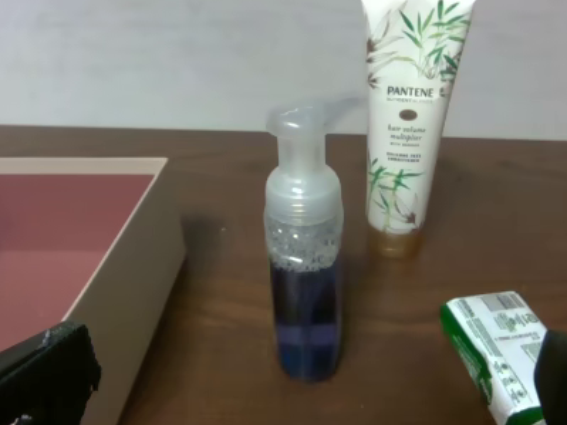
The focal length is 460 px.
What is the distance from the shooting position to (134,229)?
289 mm

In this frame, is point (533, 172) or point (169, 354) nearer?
point (169, 354)

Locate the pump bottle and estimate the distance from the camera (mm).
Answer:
[306, 276], 242 mm

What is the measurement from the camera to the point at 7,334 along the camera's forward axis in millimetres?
333

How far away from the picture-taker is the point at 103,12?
0.573 metres

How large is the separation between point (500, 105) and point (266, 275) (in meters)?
0.384

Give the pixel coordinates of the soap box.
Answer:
(499,360)

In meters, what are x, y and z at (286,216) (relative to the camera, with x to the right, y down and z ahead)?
(0.002, 0.002, 0.234)

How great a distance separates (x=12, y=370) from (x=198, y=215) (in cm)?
38.4

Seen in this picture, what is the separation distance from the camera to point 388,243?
38.6cm

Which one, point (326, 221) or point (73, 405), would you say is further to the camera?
point (326, 221)

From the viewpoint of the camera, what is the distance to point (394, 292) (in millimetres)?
354

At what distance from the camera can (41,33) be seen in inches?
23.65

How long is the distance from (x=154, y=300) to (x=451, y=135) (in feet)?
1.433

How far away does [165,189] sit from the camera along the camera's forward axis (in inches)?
13.76

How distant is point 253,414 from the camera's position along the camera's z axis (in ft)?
0.900

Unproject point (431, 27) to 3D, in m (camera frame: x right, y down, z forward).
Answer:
(0.098, -0.122, 0.295)

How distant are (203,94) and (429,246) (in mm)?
366

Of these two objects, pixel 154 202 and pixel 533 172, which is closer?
pixel 154 202
